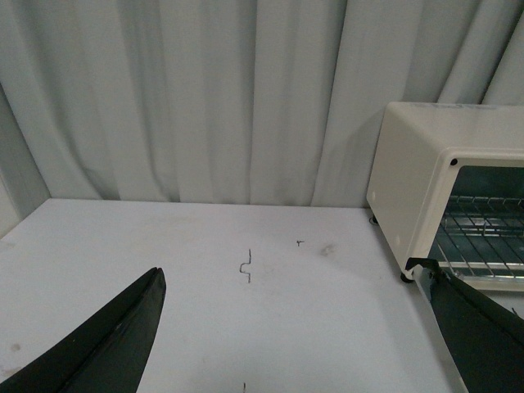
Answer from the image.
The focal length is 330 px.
How much does the wrist need to advance for the fingertips to be even with the oven at pixel (426, 188)?
a) 10 inches
b) 5 inches
=> a
does the tool need to go right to center on the oven at pixel (426, 188)
a) Yes
b) No
=> a
